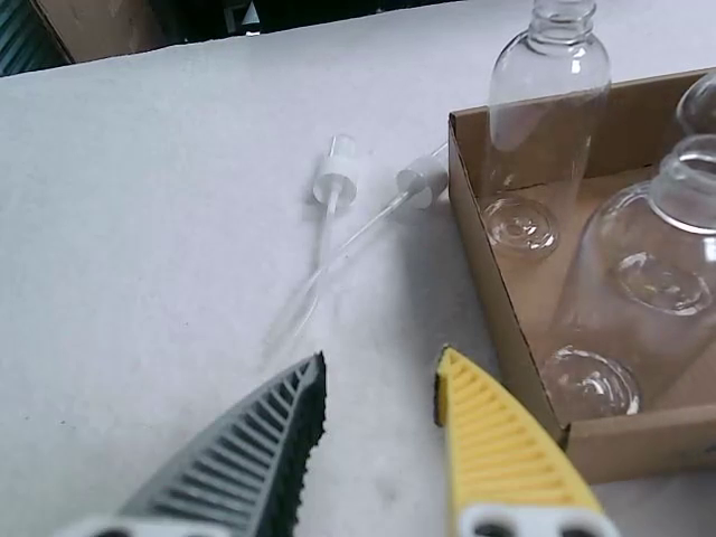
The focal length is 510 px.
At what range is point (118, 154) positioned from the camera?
29.5cm

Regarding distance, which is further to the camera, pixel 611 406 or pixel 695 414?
pixel 611 406

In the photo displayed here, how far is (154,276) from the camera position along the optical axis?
0.243 metres

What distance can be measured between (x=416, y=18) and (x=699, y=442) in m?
0.300

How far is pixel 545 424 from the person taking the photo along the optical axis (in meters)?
0.149

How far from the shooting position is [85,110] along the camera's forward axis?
1.056 feet

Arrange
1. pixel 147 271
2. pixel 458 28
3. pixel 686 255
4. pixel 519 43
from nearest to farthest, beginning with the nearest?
pixel 686 255 → pixel 519 43 → pixel 147 271 → pixel 458 28

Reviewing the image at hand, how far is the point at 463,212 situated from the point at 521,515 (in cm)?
15.1

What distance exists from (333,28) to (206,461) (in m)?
0.324

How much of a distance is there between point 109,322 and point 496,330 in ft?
0.551

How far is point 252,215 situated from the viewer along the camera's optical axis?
0.854 feet

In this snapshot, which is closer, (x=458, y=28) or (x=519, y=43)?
(x=519, y=43)

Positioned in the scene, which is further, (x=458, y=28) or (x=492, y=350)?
(x=458, y=28)

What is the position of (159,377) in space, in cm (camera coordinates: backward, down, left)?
(-21.3, 4.8, 7.8)

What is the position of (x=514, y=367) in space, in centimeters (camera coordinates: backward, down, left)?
(-17.5, 3.6, -5.8)

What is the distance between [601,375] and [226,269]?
0.547 ft

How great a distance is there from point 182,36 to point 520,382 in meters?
0.899

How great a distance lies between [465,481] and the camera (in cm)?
9.8

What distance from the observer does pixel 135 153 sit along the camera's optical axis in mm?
294

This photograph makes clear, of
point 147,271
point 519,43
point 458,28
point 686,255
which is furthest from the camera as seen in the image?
point 458,28

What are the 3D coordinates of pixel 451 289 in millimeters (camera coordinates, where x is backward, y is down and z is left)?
(-226, 12, -47)

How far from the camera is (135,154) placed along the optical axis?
29.4 centimetres

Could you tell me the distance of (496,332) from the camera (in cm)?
19.7
